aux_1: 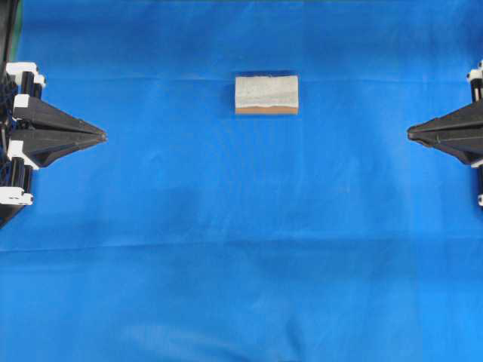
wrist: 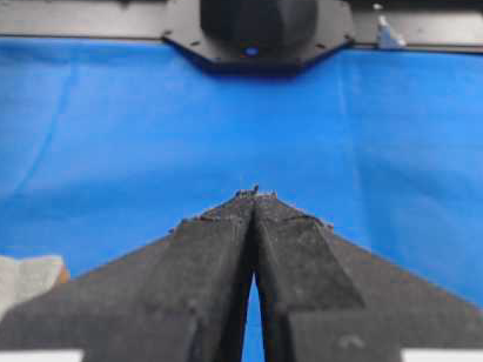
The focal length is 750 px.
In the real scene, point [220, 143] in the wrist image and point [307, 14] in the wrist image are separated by 0.202 m, point to point.
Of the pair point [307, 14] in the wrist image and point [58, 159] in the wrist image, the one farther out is point [307, 14] in the wrist image.
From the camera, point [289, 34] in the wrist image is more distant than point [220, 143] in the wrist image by 0.114 m.
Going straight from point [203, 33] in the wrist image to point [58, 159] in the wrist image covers 0.237 m.
